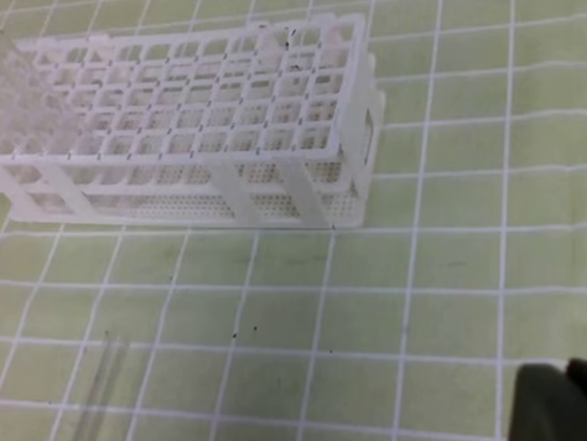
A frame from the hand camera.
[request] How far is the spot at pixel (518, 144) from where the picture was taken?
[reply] Seen from the camera, the spot at pixel (518, 144) lies at a depth of 0.442m.
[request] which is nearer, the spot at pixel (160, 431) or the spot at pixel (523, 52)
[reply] Of the spot at pixel (523, 52) and the spot at pixel (160, 431), the one nearer the lens is the spot at pixel (160, 431).
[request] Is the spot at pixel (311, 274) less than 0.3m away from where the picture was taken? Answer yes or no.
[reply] No
